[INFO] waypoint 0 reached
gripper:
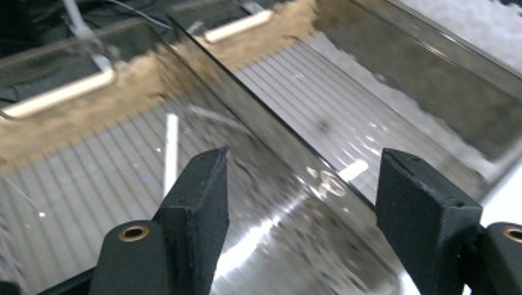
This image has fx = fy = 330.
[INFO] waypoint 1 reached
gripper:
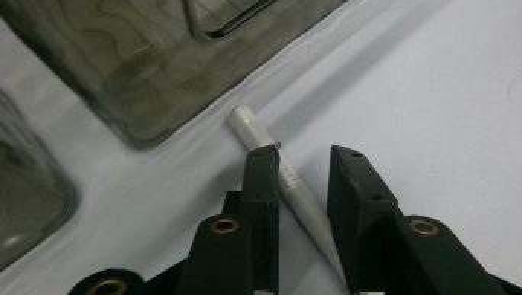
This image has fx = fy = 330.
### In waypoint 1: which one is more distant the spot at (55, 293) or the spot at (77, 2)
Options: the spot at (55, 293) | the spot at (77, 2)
the spot at (55, 293)

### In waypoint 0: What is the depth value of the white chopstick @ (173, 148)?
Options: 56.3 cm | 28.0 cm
28.0 cm

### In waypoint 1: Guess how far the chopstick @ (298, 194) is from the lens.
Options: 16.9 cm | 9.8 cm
9.8 cm

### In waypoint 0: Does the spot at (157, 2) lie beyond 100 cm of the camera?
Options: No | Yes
Yes

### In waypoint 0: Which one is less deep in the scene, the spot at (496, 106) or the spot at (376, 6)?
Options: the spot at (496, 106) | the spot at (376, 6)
the spot at (496, 106)

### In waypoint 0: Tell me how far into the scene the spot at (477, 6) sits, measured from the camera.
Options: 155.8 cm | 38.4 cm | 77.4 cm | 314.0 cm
38.4 cm

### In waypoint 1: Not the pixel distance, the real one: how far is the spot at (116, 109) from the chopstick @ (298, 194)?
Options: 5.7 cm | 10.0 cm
5.7 cm

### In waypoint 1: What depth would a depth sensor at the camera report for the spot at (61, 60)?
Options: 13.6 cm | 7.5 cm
7.5 cm

